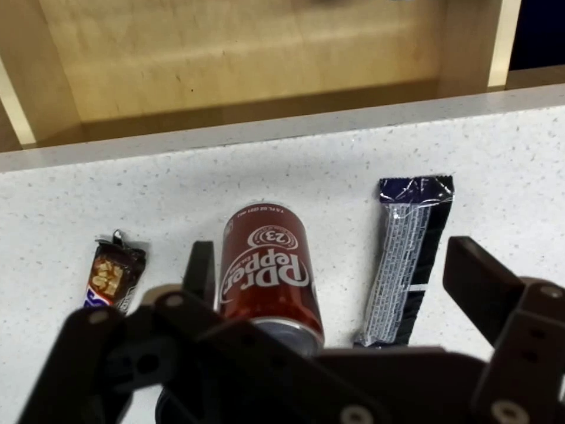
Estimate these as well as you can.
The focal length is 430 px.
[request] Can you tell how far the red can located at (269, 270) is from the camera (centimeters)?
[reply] 23.8
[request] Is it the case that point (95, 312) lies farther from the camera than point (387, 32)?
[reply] no
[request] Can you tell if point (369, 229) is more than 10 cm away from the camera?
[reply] yes
